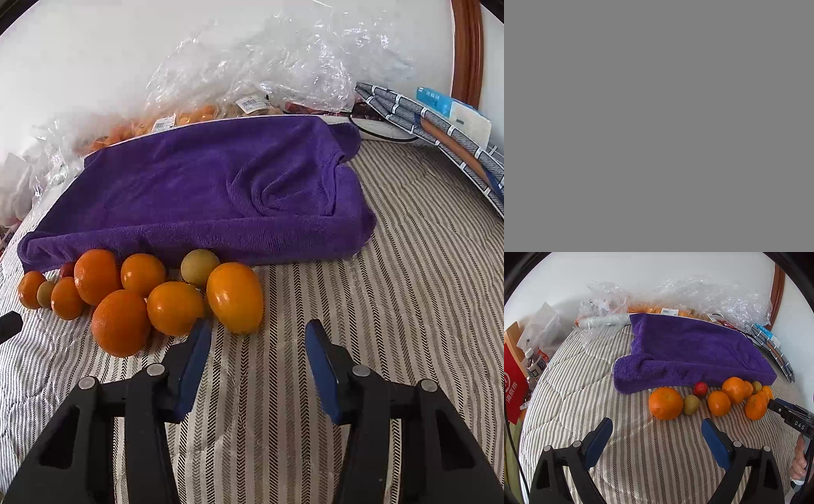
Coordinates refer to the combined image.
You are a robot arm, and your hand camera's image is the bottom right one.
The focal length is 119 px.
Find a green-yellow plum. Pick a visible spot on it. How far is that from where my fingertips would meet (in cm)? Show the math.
Where the fingertips would meet: pixel (657, 417), depth ≈ 13.1 cm
Green-yellow plum: pixel (691, 405), depth ≈ 13.9 cm
Forward = object depth − fingertip depth = 13.9 − 13.1 = 0.8 cm
Right of the fingertips ≈ 4.2 cm
Down from the fingertips ≈ -1.2 cm
Total distance = √(forward² + right² + down²) = √(0.8² + 4.2² + (-1.2)²) = 4.4 cm
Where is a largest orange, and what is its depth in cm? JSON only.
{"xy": [665, 403], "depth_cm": 12.7}
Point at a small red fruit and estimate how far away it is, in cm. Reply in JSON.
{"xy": [700, 389], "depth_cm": 15.6}
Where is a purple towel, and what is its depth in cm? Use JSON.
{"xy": [690, 352], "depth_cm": 22.8}
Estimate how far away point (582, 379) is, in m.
0.169
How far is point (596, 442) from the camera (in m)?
0.074
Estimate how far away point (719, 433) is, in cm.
7.9
